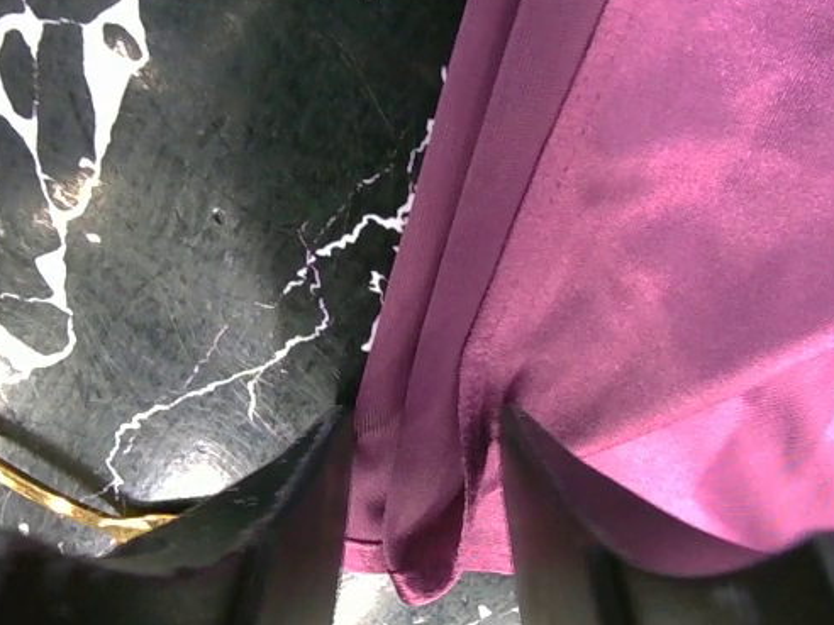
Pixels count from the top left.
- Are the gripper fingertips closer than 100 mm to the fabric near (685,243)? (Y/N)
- Y
